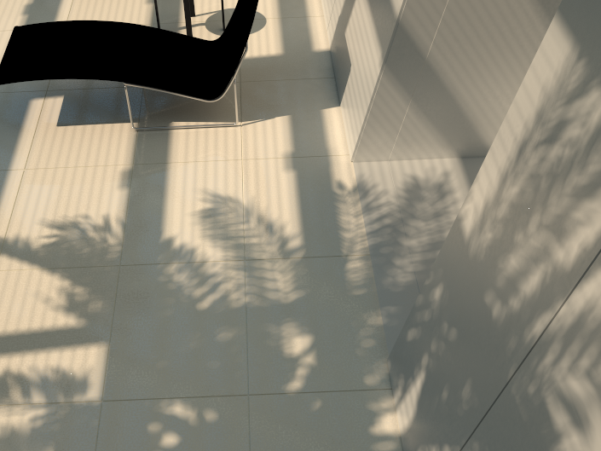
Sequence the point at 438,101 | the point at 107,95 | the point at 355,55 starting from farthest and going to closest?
1. the point at 107,95
2. the point at 355,55
3. the point at 438,101

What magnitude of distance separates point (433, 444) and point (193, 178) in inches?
117

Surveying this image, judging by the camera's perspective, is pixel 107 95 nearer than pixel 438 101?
No

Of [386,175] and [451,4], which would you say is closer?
[451,4]

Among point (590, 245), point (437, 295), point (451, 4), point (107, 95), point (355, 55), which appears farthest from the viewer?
point (107, 95)

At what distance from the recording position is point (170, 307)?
4583 millimetres

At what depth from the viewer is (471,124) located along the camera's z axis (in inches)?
223

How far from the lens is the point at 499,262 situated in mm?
3114

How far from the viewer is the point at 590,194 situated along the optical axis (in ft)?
8.47

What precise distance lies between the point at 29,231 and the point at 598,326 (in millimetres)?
3961

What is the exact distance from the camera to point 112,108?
20.9 ft

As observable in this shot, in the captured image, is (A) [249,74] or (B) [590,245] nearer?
(B) [590,245]

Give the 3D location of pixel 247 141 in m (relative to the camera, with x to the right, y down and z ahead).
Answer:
(-0.41, -0.62, 6.00)

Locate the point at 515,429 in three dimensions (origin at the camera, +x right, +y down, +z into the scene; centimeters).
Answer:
(80, 75, 272)

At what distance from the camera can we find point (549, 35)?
122 inches

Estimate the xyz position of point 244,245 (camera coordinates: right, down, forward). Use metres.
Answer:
(-0.38, 0.14, 5.05)

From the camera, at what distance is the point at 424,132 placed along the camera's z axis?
5681 millimetres

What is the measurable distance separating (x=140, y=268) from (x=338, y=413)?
5.65ft

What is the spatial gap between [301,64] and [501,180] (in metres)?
3.96

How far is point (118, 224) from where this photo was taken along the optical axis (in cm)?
521

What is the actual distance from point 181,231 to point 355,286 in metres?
1.28

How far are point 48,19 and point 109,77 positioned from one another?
2.21m

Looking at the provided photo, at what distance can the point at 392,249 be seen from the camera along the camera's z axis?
5023 mm
